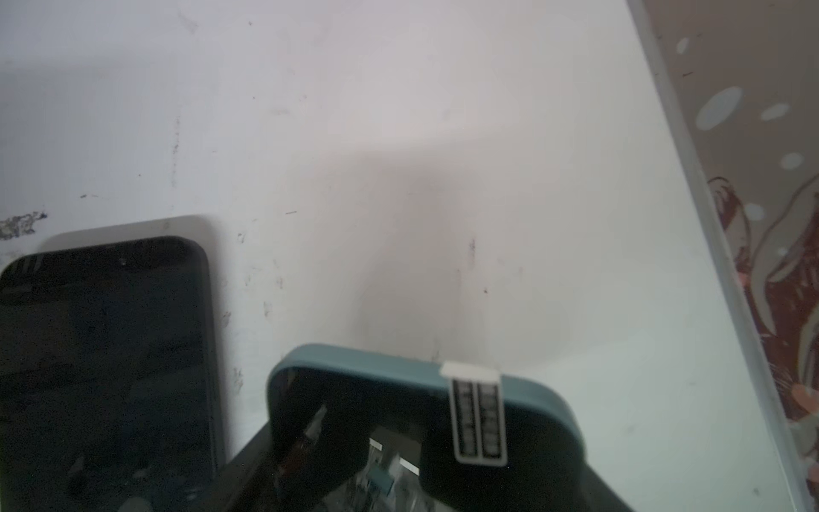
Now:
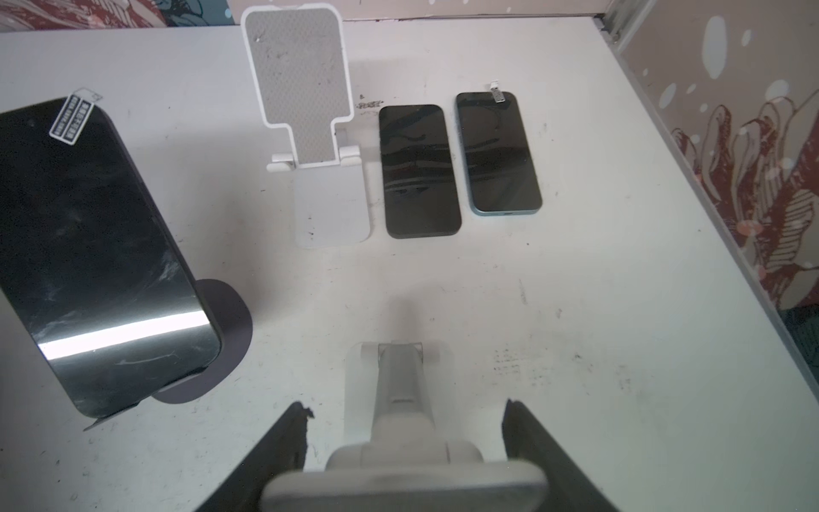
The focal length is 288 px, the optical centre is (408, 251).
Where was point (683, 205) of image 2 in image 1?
[734, 426]
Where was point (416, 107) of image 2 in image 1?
[124, 245]
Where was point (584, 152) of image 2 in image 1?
[553, 316]
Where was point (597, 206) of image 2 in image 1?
hidden
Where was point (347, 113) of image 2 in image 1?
out of view
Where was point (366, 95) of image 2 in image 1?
out of view
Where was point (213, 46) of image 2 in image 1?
out of view
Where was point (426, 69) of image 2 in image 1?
[185, 90]
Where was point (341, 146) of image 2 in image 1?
out of view
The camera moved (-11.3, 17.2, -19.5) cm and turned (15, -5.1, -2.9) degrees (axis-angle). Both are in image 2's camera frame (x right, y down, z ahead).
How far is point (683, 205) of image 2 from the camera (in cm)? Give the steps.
In image 1: (734, 426)
Lens distortion: small, but non-square pixels can throw off triangulation
Depth by eye ≈ 29.9 cm
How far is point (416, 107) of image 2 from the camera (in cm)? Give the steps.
In image 1: (124, 245)
Lens distortion: small, but non-square pixels can throw off triangulation
Depth by eye ≈ 31.7 cm
